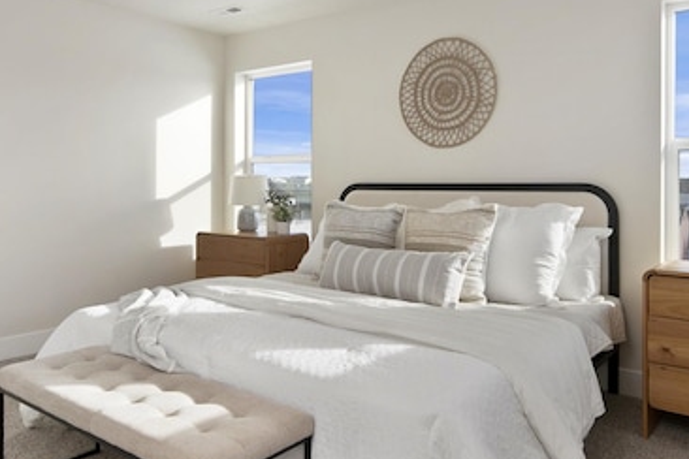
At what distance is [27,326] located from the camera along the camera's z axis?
13.6ft

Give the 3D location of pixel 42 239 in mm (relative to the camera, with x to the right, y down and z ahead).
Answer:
(-2083, 63, 4171)

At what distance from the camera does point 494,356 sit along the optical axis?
204 cm

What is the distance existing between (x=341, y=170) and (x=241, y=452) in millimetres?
3093

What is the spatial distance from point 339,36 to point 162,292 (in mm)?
2533

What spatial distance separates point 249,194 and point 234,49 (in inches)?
57.1

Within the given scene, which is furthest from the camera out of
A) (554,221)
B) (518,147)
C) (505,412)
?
(518,147)

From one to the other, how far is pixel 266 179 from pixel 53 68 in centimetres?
170

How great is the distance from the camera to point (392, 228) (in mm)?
3367

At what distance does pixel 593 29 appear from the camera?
3.32 metres

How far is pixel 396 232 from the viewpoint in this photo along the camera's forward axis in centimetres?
337

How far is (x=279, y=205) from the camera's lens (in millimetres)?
4764

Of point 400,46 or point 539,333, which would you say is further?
point 400,46

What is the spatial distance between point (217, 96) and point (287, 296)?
294 cm

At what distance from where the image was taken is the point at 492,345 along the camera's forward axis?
83.9 inches

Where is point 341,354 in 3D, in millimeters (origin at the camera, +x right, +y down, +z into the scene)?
(-9, 413, 2044)

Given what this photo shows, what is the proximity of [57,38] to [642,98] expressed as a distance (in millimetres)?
3799

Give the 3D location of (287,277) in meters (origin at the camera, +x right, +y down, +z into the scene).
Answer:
(-0.34, 0.28, 3.62)

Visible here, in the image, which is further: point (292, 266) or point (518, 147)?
point (292, 266)

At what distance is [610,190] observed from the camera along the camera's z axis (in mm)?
3334

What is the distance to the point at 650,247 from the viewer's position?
3225 millimetres

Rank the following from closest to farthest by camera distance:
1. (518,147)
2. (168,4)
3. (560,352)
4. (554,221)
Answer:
(560,352) < (554,221) < (518,147) < (168,4)

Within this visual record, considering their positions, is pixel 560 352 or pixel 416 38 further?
pixel 416 38
